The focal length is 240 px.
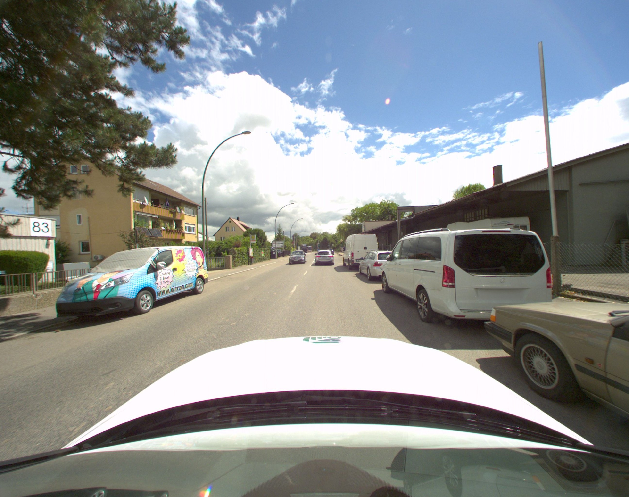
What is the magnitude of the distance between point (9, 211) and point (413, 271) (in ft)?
42.0

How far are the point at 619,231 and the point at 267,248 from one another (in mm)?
33161

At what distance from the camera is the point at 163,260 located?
7.34 m

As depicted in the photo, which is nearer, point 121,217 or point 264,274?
point 264,274

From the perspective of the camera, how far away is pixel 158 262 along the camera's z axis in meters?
6.92

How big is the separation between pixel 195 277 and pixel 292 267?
11.8 m

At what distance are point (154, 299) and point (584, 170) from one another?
1947 centimetres

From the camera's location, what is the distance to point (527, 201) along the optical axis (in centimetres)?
1450

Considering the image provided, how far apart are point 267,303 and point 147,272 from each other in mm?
3441

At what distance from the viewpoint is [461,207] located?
19415 millimetres

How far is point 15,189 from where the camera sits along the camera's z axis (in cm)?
715

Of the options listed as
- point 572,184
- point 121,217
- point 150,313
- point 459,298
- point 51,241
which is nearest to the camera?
point 459,298

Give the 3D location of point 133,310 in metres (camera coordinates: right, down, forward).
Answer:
(-4.78, 1.61, 6.07)

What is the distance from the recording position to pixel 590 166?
11850 millimetres

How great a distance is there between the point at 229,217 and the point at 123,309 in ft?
216

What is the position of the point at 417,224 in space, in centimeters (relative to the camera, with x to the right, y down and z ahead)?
(1324, -300, 3151)

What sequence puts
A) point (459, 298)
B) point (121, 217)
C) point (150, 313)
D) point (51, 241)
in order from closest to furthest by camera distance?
1. point (459, 298)
2. point (150, 313)
3. point (51, 241)
4. point (121, 217)

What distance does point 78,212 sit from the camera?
2443 centimetres

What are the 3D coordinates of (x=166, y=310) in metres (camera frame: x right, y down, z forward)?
(-4.15, 1.69, 6.41)

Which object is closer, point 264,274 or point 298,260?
point 264,274

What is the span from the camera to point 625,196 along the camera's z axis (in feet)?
38.8

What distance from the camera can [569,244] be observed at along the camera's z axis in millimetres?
12079

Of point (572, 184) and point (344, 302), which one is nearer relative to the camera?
point (344, 302)
